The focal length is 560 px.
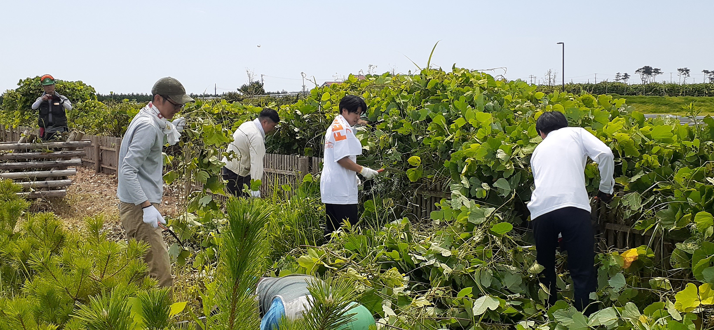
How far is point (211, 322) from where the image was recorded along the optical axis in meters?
1.58

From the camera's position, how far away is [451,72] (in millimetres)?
6130

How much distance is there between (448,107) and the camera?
5.35 meters

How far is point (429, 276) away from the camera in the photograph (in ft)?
12.2

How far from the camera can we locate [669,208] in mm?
3356

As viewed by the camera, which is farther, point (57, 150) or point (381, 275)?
point (57, 150)

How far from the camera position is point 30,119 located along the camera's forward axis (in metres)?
15.0

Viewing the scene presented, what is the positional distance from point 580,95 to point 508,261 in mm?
2298

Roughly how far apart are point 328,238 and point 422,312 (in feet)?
7.42

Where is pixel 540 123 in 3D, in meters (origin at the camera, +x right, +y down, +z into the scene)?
(1.23, -0.28, 3.77)

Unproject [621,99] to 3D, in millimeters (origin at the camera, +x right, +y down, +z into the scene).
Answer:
(2253, -563, 4806)

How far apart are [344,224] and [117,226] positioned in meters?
4.11

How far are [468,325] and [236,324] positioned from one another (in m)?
2.21

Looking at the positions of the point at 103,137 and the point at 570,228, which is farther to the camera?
the point at 103,137

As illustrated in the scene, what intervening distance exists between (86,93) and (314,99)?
13.6m

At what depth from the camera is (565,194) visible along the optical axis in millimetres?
3455

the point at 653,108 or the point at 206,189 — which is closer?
the point at 206,189

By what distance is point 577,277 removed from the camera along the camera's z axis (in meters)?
3.54

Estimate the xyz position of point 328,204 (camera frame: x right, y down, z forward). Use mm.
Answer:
(-255, 351, 5053)

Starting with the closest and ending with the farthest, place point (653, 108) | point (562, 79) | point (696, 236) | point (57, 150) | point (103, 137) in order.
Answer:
point (696, 236), point (57, 150), point (103, 137), point (562, 79), point (653, 108)

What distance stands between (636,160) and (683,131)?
33cm

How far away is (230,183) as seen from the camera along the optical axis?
6.24 m

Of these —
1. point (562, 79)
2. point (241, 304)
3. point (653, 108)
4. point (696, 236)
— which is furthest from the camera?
point (653, 108)
